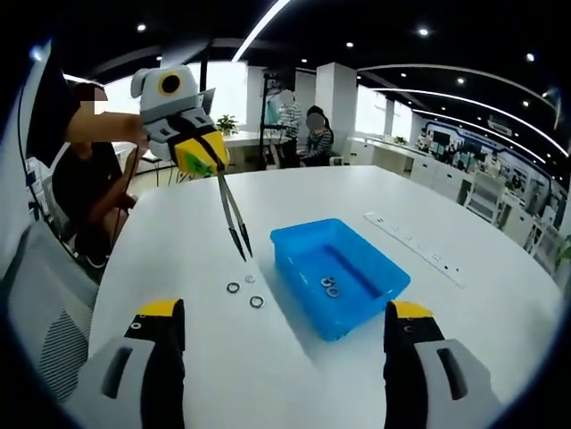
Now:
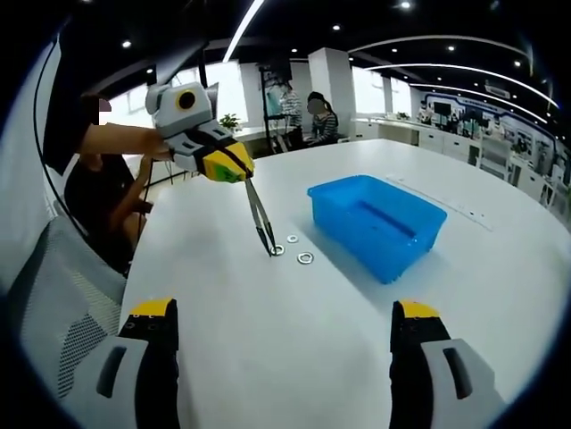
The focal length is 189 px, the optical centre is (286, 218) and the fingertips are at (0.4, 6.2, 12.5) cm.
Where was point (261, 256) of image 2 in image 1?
[219, 289]
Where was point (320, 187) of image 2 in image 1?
[285, 230]
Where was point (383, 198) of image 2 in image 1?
[350, 247]
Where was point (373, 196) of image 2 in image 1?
[341, 242]
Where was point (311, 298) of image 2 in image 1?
[254, 343]
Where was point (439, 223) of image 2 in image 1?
[401, 287]
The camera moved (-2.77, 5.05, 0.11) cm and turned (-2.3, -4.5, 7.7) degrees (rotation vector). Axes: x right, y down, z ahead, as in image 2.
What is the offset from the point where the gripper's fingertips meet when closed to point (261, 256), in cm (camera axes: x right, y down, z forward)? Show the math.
Same point in image 1: (219, 289)
Lens distortion: too large to triangulate
Depth ≈ 23.3 cm
Right of the camera ≈ -3.1 cm
Down from the camera ≈ 4.9 cm
Offset = (right, down, depth) - fingertips = (-3.1, 4.9, 23.3) - (0.4, 6.2, 12.5) = (-3.5, -1.3, 10.8) cm
Between the fingers? no
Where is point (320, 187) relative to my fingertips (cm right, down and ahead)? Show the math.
Same point in image 1: (285, 230)
Lens distortion: small
Without the rotation = (285, 230) rotated by (2.3, 4.5, -7.7) degrees = (301, 221)
Parallax in y = 221 - 187 = 34 px
Pixels from centre = 221 - 218 = 3 px
Depth = (focal length · move down - pixels from centre · move ahead) / parallax = (189 · 5.05 - 3 · 0.11) / 34 = (954.45 - 0.33) / 34 = 954.12 / 34 = 28.1 cm
Right of the camera ≈ 5.2 cm
Down from the camera ≈ -4.7 cm
Offset = (right, down, depth) - fingertips = (5.2, -4.7, 28.1) - (0.4, 6.2, 12.5) = (4.8, -10.9, 15.6) cm
Between the fingers? no
